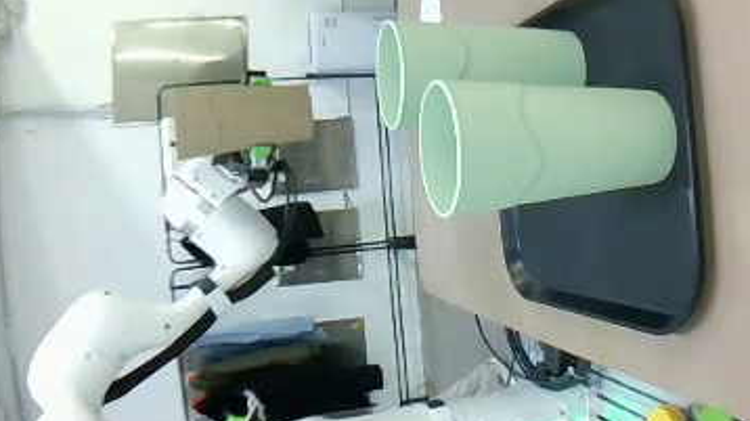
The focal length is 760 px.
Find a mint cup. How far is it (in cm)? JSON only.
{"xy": [417, 51], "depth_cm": 54.8}
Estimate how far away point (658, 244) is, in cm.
52.5
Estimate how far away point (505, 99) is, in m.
0.45
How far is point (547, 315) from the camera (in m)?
0.72
